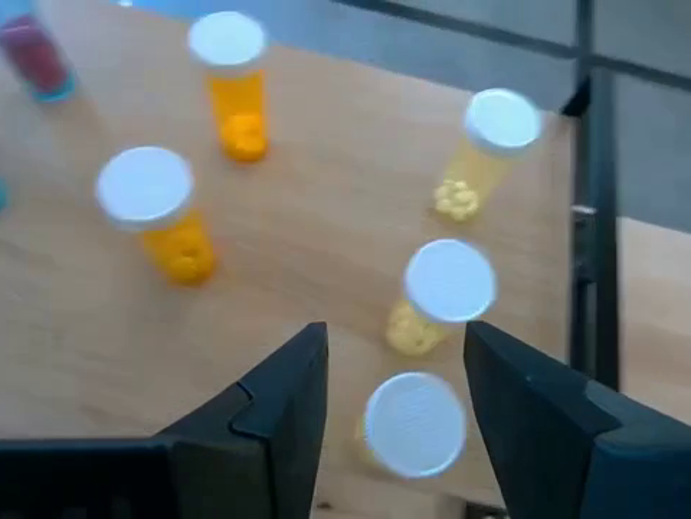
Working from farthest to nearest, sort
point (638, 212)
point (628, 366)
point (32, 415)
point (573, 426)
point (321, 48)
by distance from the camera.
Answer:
point (321, 48)
point (638, 212)
point (628, 366)
point (32, 415)
point (573, 426)

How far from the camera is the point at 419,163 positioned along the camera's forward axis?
0.23 meters

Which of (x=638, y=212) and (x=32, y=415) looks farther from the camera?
(x=638, y=212)

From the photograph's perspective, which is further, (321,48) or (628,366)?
(321,48)

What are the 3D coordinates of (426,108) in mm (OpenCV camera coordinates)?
(43, -79, 242)

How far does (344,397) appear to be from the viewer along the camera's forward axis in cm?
18.3

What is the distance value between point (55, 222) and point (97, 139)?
0.147 feet

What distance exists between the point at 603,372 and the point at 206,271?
155 millimetres

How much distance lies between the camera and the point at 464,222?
21.7 centimetres

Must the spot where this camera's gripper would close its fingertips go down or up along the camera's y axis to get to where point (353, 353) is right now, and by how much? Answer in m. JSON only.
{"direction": "down", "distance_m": 0.020}

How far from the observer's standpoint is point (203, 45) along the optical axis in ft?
0.54

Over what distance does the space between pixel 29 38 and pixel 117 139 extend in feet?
0.16

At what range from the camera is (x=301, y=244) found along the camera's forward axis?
206 mm

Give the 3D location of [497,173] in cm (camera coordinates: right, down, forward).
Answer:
(5.9, -3.3, 17.9)

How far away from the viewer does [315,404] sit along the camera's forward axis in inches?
3.33

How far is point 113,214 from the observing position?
0.14 m

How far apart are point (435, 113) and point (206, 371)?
0.548ft

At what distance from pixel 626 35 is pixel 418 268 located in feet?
7.01

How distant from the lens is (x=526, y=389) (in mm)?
76

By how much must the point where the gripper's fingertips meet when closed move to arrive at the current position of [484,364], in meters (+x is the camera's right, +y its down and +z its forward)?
(0.014, 0.003, -0.016)

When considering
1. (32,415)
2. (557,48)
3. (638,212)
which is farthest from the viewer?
(557,48)

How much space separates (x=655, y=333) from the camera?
0.36m

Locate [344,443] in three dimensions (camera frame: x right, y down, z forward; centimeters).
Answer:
(0.0, 7.0, 17.7)

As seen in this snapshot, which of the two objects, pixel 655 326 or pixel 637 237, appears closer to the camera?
pixel 655 326

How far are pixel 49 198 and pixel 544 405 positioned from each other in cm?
21.4

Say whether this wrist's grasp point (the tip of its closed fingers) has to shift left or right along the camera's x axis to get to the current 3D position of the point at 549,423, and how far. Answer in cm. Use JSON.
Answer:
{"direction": "right", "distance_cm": 1.7}

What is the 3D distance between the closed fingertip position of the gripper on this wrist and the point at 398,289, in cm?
9.4
